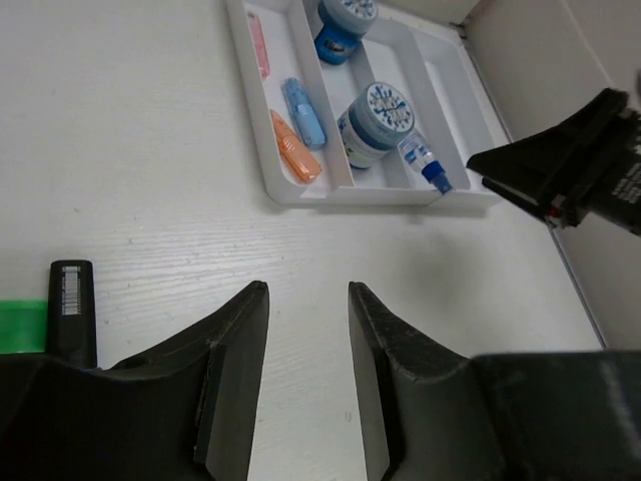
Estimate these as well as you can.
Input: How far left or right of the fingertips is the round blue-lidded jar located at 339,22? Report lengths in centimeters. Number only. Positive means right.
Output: 2.5
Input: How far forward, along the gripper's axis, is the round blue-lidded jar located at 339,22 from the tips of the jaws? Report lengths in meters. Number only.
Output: 0.391
